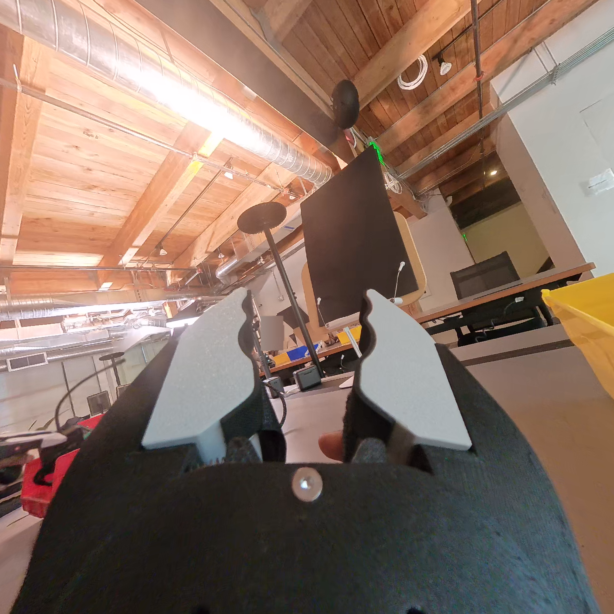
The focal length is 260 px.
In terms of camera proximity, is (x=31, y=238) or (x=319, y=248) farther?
(x=31, y=238)

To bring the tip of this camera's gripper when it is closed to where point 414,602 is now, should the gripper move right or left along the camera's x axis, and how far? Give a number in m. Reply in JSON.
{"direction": "right", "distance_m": 0.016}

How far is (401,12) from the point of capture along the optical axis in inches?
96.30

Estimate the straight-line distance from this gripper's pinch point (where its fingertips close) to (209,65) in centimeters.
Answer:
306.6

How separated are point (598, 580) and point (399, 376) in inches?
5.75

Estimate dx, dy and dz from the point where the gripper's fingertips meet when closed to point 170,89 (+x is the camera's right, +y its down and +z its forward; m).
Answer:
(-0.873, -1.389, 1.509)

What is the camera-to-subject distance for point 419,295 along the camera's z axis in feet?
1.82

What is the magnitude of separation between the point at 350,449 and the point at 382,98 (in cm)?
431.4

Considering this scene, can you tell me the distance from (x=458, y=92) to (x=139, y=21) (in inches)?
143.87

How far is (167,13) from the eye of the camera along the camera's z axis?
142.2 centimetres

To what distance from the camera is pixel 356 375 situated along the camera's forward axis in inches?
3.09

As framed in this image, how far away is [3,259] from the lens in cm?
319.3

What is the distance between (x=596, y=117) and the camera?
317.8 cm

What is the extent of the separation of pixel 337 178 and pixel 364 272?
0.33 m

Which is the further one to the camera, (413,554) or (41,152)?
(41,152)

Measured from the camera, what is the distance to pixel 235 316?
103mm

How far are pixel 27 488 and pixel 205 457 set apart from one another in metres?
0.60

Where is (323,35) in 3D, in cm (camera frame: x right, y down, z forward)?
(15.0, -252.7, 239.4)

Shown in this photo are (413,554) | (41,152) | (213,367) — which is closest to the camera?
(413,554)

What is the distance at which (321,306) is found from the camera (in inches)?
28.85

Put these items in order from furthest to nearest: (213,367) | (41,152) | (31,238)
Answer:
1. (31,238)
2. (41,152)
3. (213,367)

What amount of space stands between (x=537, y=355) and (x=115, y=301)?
556.9cm

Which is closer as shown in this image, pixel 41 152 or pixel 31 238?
pixel 41 152

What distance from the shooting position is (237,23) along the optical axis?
5.730 feet

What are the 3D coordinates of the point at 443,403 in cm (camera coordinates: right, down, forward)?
(3.7, 2.6, 7.0)

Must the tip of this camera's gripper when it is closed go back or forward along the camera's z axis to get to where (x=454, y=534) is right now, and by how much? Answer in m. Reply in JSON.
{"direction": "back", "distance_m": 0.101}

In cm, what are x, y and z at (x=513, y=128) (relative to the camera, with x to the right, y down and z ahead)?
(297.2, -256.7, 370.3)
